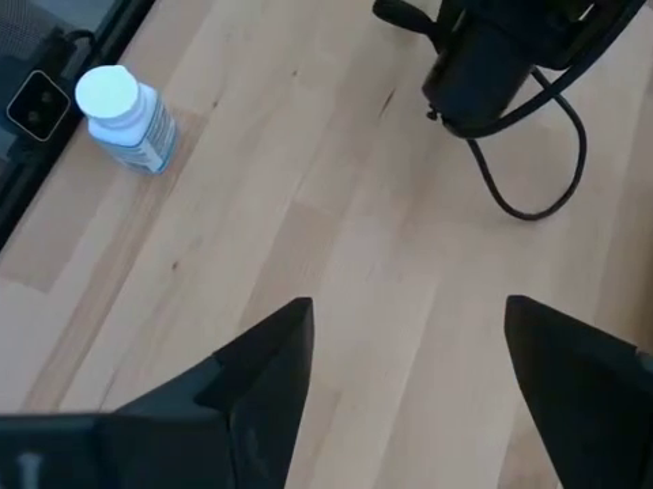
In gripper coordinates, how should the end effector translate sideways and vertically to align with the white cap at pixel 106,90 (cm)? Left 19.0 cm; up 4.8 cm
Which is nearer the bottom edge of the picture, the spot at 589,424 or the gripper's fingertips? The spot at 589,424
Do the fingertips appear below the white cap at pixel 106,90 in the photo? Yes
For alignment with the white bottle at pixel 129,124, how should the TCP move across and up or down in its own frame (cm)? Left 18.1 cm; up 2.5 cm
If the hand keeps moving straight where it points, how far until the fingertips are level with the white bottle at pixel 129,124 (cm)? 22.1 cm
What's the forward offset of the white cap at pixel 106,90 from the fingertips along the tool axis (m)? 0.218 m
